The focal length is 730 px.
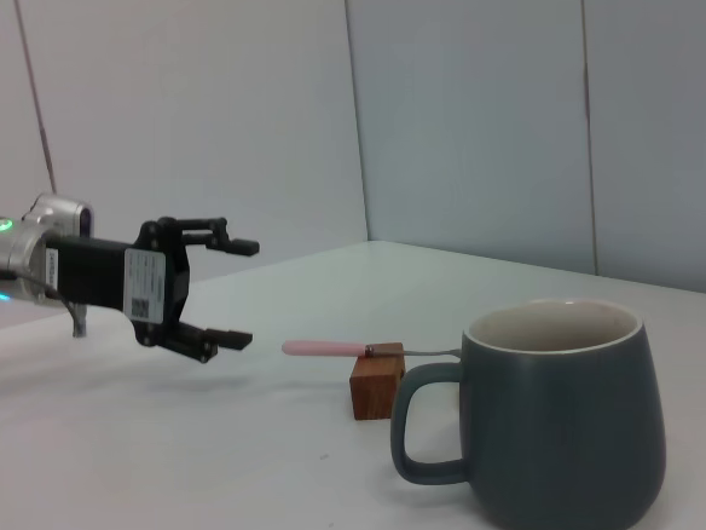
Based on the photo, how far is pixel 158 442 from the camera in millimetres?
476

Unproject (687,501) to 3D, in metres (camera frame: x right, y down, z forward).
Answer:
(0.156, 0.110, 0.342)

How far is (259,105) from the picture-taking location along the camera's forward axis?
931mm

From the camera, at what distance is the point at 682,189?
0.659 meters

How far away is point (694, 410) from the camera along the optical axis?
16.91 inches

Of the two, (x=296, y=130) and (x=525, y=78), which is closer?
(x=525, y=78)

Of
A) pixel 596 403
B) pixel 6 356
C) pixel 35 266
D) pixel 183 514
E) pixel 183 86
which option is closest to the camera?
pixel 596 403

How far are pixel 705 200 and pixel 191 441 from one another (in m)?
0.479

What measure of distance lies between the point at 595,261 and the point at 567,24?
0.240 meters

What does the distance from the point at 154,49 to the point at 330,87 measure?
0.781ft

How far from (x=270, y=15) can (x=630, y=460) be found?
758 millimetres

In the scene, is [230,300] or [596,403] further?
[230,300]

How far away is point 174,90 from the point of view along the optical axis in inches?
34.29

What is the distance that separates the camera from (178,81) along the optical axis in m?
0.871

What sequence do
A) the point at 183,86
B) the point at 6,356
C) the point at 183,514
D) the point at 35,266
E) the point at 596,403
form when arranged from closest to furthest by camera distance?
1. the point at 596,403
2. the point at 183,514
3. the point at 35,266
4. the point at 6,356
5. the point at 183,86

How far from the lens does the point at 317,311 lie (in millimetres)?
732

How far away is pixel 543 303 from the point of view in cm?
37.5

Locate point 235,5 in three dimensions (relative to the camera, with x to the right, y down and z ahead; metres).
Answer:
(-0.142, -0.314, 0.893)

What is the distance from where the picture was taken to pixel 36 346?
73.0cm

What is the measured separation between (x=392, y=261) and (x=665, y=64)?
15.47 inches

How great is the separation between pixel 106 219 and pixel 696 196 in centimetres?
62.4

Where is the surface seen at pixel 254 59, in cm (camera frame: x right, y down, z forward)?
(-12.3, -25.6, 91.8)

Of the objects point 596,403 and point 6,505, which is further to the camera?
point 6,505
